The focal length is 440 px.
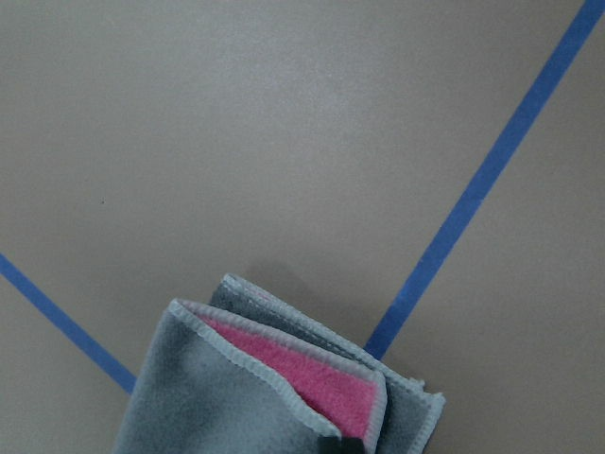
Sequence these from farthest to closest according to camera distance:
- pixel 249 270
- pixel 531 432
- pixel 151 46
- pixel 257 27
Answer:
pixel 151 46 > pixel 257 27 > pixel 249 270 > pixel 531 432

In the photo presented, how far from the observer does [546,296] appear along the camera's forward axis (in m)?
0.20

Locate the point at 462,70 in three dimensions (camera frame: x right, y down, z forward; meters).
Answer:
(0.083, -0.080, 0.225)

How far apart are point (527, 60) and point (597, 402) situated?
162mm

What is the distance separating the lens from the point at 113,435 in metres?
0.25

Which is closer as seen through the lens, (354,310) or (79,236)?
(354,310)

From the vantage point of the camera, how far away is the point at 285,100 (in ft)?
0.82

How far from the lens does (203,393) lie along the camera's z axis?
197 millimetres

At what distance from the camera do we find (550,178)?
20.6cm

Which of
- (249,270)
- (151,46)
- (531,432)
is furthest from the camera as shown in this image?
(151,46)

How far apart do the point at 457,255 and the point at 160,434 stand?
0.540 feet

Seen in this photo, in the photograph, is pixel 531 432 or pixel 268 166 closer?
pixel 531 432

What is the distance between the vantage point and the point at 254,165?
0.820 ft

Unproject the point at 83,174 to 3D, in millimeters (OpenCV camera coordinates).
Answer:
(-142, -33, 283)

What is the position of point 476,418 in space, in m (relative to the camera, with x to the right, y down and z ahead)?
(0.079, 0.088, 0.199)

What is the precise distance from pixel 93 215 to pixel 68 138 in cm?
5.9

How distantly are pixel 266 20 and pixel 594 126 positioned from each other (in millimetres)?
186

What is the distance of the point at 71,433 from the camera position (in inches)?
10.07

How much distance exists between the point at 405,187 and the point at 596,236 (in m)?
0.09

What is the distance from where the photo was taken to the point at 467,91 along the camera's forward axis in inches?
8.76

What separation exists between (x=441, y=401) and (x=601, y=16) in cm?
19.9

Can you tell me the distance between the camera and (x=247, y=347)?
19.3cm

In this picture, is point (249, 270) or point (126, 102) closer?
point (249, 270)
